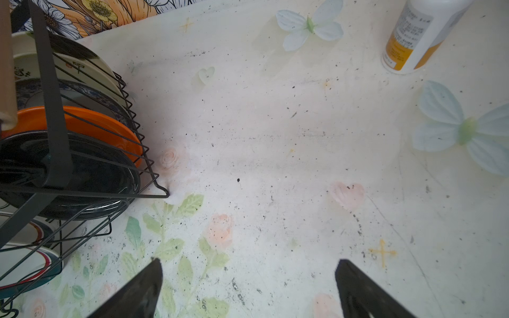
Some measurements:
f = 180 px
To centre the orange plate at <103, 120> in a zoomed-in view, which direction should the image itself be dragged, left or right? right
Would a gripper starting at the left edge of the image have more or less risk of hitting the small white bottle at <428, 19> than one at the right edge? less
